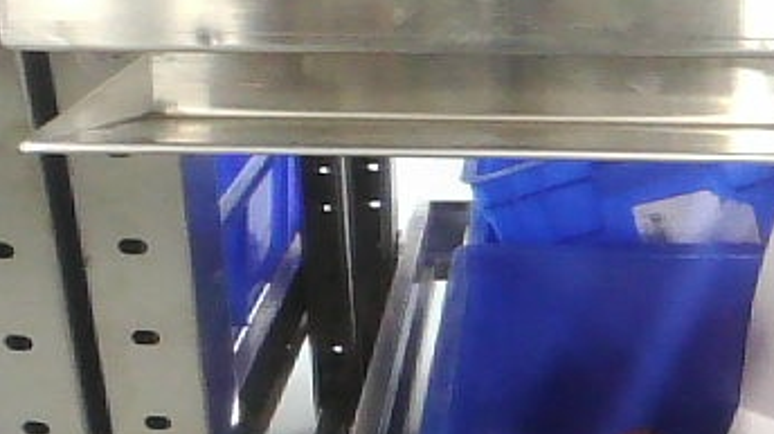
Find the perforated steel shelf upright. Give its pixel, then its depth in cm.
(88, 378), 51.6 cm
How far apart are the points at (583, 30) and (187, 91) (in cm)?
12.7
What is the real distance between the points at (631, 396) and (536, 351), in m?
0.088
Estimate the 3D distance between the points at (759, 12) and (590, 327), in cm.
66.4
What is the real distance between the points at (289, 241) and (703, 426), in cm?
54.4
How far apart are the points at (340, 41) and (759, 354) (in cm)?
68.7
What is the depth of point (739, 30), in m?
0.296
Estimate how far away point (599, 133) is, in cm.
33.8
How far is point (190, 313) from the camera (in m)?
0.509
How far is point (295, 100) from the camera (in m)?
0.342
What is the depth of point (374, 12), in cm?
30.3
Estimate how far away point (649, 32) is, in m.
0.299
